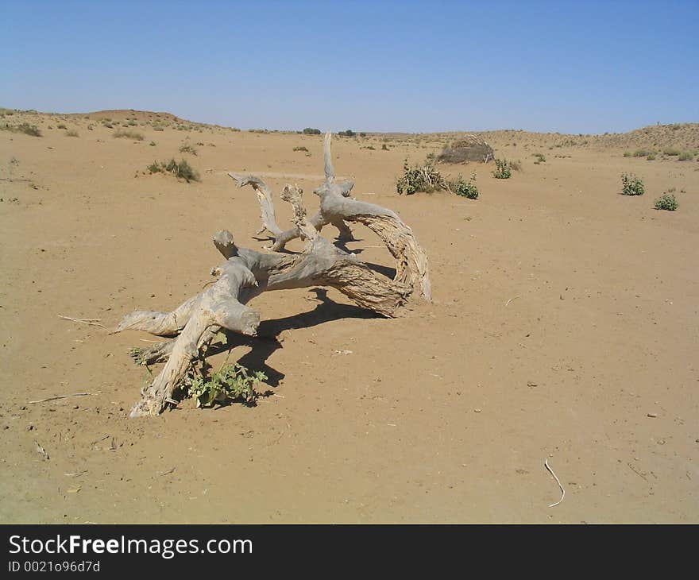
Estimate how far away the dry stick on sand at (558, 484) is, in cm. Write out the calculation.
Opposite edges: (547, 459), (553, 507)
Physical size ≈ 29.6 cm
Size in the image = √((553 - 547)² + (507 - 459)²) = 48 px
Focal length ≈ 560 px
Depth = focal length × physical size / size in the image = 560 × 29.6 / 48 = 345.3 cm
